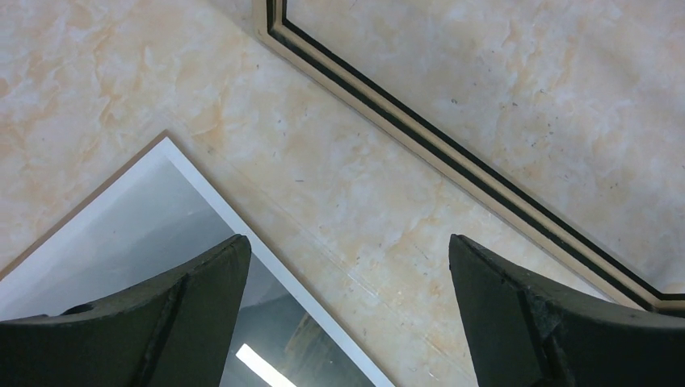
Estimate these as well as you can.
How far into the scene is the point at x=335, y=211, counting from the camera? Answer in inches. 12.1 in
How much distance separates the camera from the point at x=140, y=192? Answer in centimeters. 30.1 cm
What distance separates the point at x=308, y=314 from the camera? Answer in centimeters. 29.9 cm
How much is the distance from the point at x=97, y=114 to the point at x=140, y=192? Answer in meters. 0.081 m
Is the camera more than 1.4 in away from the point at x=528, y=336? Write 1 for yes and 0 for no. 1
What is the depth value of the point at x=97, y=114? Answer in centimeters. 30.6 cm
